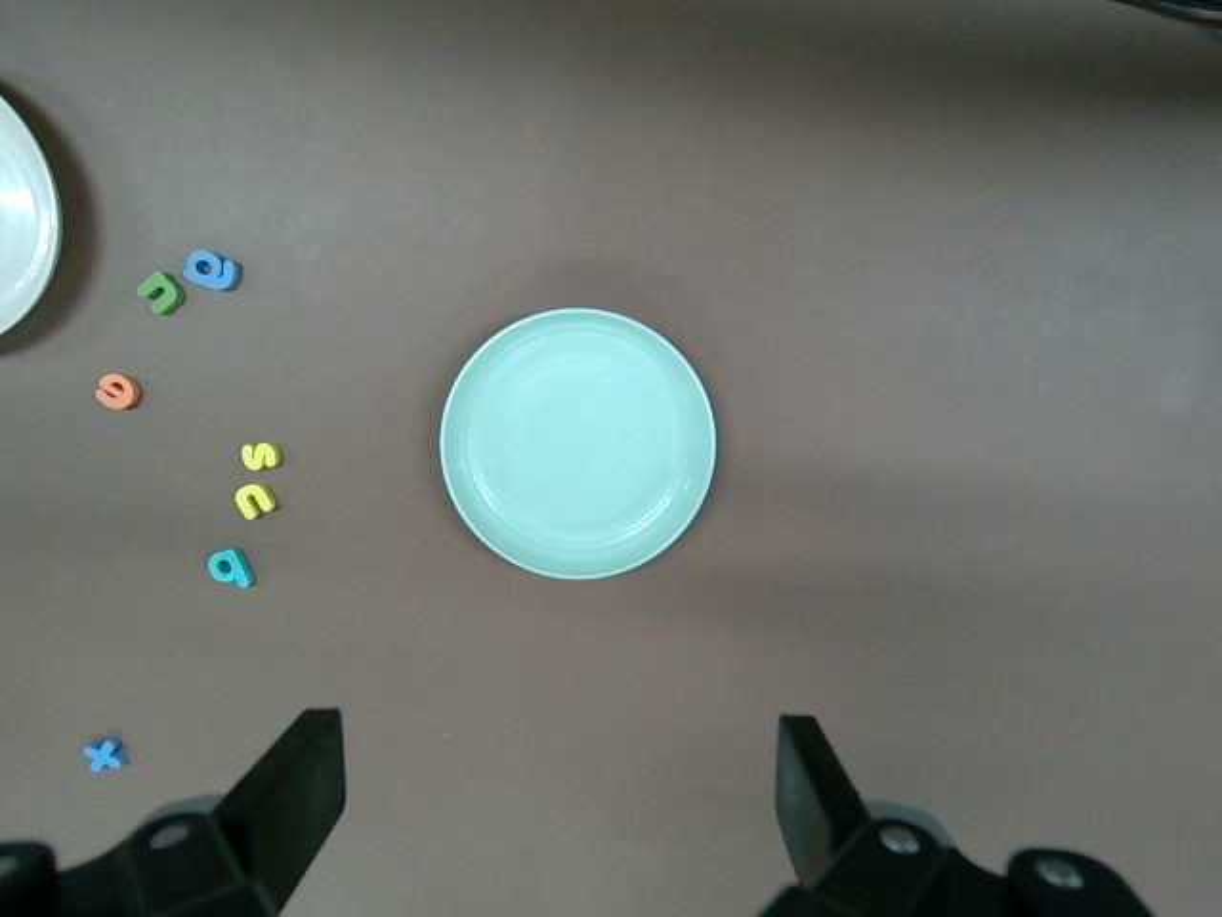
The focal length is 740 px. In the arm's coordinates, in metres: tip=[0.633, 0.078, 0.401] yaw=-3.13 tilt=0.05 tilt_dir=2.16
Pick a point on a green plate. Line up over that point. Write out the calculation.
Green plate: pixel (579, 434)
Spot straight below the gripper: (583, 460)
Gap right in the picture ≈ -0.002 m
Gap up in the picture ≈ 0.020 m
Picture right, in the arm's axes = (cos(yaw), sin(yaw)) = (cos(-3.13), sin(-3.13)) = (-1.000, -0.012)
Picture up, in the arm's axes = (-sin(yaw), cos(yaw)) = (0.012, -1.000)
Move = gap right · picture right + gap up · picture up = -0.002 · (-1.000, -0.012) + 0.020 · (0.012, -1.000) = (0.002, -0.020) m
New position = tip + move = (0.633, 0.078) + (0.002, -0.020) = (0.635, 0.058) m
Length of the move = √(0.002² + (-0.020)²) = 0.02010 m
Already lined up (within 0.02 m)? 0.02010 ≥ 0.02, so no
